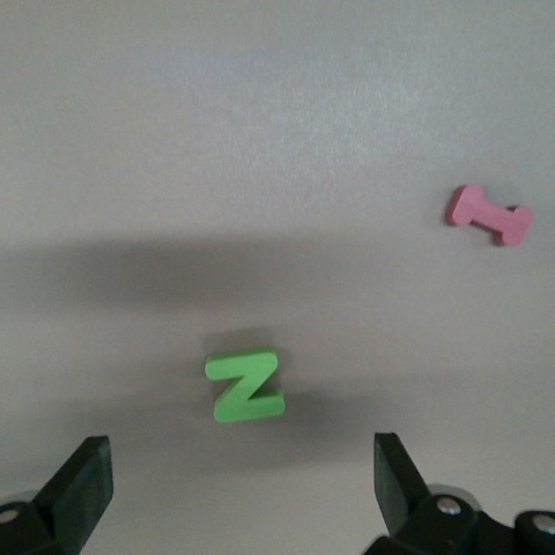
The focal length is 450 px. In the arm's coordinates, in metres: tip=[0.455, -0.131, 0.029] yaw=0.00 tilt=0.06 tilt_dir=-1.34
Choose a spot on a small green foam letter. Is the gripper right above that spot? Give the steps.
Small green foam letter: at (243, 401)
Where the gripper would land: (246, 405)
Offset right in the picture ~ -0.001 m
Offset up in the picture ~ 0.002 m
Picture right, in the arm's axes = (cos(yaw), sin(yaw)) = (cos(0.00), sin(0.00)) = (1.000, 0.000)
Picture up, in the arm's axes = (-sin(yaw), cos(yaw)) = (0.000, 1.000)
Move = offset right * picture right + offset up * picture up = -0.001 * (1.000, 0.000) + 0.002 * (0.000, 1.000) = (-0.001, 0.002) m
Goal = tip + move = (0.455, -0.131) + (-0.001, 0.002) = (0.454, -0.129) m
Distance to move = sqrt((-0.001)**2 + 0.002**2) = 0.002 m
Lined up (within 0.02 m)? 0.002 < 0.02, so yes
